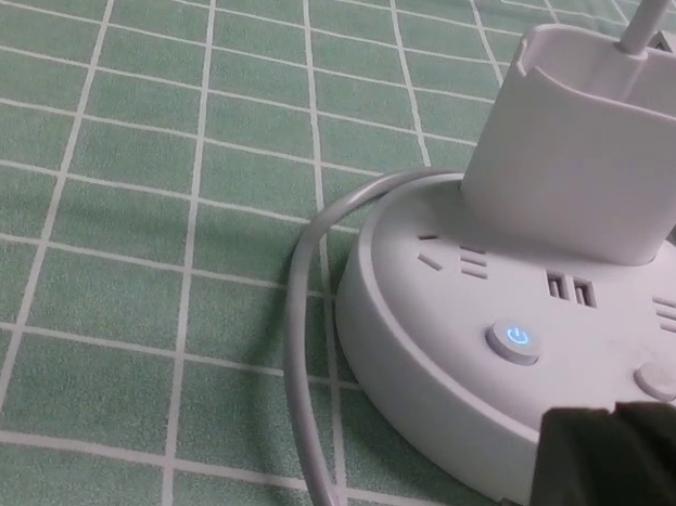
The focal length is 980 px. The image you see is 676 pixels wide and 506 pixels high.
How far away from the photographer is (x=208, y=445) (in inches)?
11.07

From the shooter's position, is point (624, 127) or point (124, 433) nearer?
point (124, 433)

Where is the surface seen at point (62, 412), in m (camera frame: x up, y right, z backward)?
(-0.046, -0.079, -0.276)

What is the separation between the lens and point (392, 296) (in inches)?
11.91

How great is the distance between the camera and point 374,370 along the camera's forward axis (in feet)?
0.982

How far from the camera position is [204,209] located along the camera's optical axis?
364mm

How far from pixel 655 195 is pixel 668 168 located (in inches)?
0.42

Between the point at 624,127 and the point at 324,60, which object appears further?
the point at 324,60

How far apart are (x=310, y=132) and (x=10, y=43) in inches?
5.39

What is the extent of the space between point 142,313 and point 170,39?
185 mm

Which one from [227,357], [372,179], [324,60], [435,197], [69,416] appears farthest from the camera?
[324,60]

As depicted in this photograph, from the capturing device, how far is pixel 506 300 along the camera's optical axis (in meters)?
0.310

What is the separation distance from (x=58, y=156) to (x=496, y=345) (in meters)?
0.180

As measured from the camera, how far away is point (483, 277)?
0.316 metres

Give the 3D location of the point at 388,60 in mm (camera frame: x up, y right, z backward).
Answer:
(97, 25, -495)

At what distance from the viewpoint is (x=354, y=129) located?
1.424ft

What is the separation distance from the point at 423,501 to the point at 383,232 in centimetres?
8.8

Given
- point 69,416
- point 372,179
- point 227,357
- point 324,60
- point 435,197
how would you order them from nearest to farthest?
1. point 69,416
2. point 227,357
3. point 435,197
4. point 372,179
5. point 324,60

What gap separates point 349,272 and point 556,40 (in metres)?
0.101

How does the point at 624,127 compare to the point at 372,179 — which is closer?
the point at 624,127

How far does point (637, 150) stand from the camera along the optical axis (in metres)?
0.315

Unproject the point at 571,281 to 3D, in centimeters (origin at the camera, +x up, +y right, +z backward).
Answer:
(-0.9, 7.5, -32.6)

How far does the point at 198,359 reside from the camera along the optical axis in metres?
0.305
